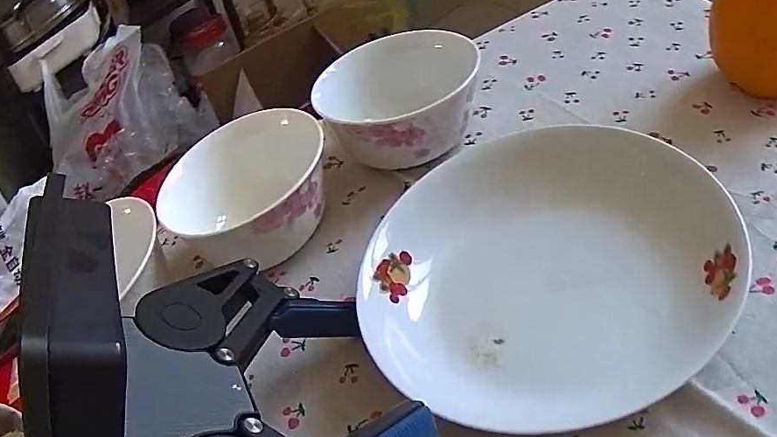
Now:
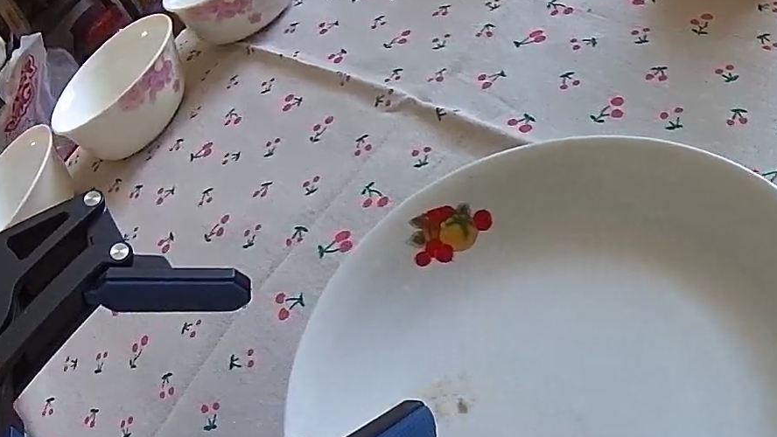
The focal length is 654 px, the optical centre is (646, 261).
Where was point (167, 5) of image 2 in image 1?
[317, 103]
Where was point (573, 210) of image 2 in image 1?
out of view
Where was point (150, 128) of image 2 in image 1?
[280, 253]
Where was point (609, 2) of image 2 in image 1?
out of view
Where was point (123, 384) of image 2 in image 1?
out of view
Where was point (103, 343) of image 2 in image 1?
out of view
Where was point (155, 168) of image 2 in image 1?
hidden
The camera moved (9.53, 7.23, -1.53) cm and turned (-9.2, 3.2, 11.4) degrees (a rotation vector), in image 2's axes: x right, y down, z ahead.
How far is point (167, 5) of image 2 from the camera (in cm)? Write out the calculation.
Same point in image 1: (317, 103)
Lens distortion: too large to triangulate
Depth ≈ 33.2 cm
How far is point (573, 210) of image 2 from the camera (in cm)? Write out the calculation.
Same point in image 1: out of view, so can't triangulate
Depth ≈ 23.6 cm
